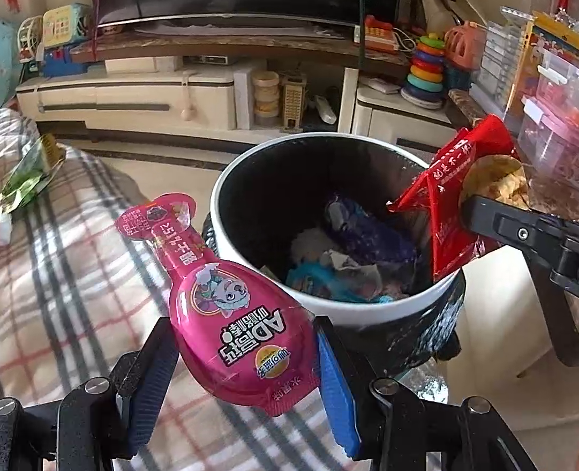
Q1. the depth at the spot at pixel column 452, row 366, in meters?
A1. 0.568 meters

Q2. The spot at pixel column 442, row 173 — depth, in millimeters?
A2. 144 millimeters

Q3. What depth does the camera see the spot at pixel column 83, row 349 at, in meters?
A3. 0.167 meters

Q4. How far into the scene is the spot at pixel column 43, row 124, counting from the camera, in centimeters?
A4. 123.6 centimeters

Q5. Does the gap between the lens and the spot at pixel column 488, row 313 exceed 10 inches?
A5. yes

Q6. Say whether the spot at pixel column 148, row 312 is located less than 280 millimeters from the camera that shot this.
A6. yes

